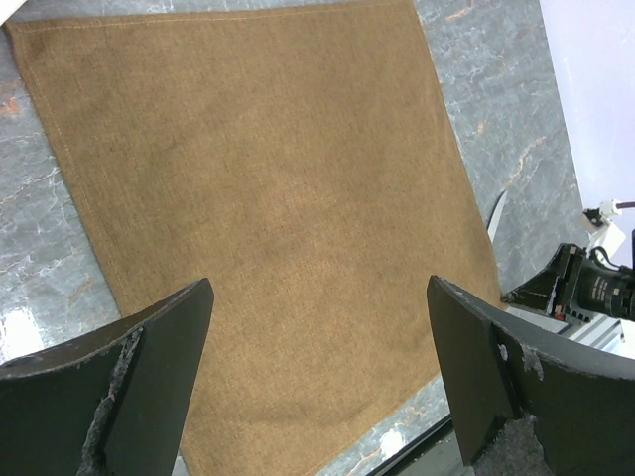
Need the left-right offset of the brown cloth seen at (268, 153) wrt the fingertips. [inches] Left 2.1 in
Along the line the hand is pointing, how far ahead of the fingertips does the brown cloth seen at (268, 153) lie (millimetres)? 245 mm
